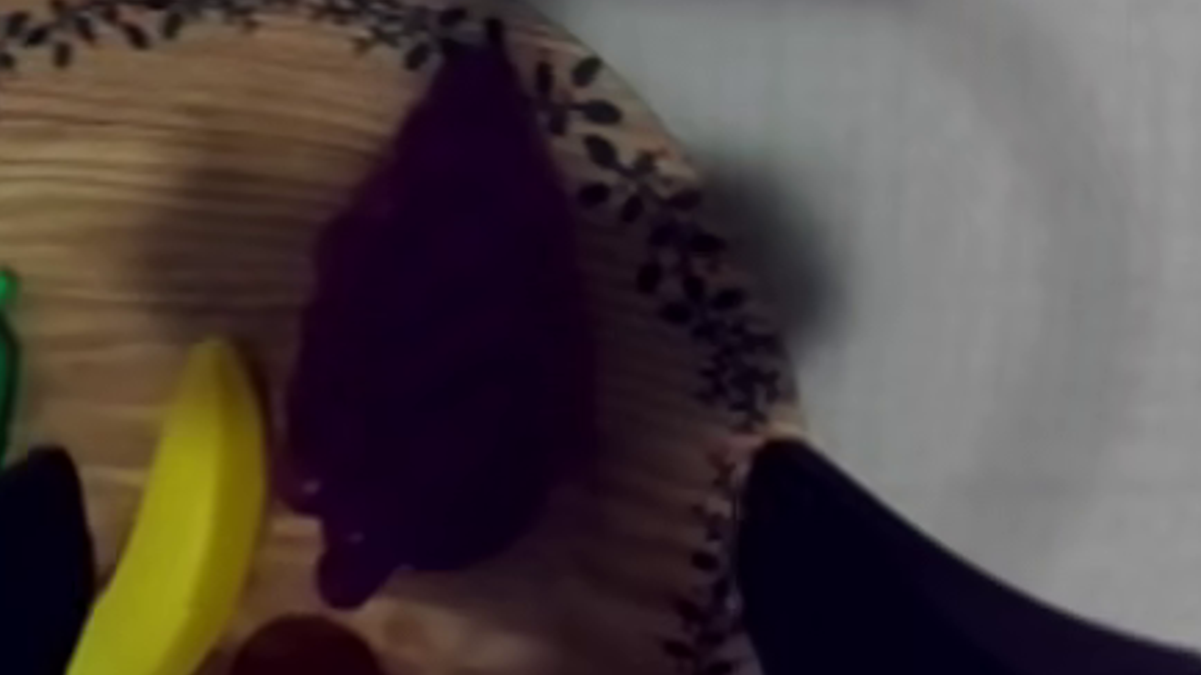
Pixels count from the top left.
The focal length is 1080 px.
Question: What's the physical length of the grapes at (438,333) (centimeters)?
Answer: 9.8

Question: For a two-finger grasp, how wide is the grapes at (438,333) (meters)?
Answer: 0.060

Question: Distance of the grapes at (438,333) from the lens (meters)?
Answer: 0.214

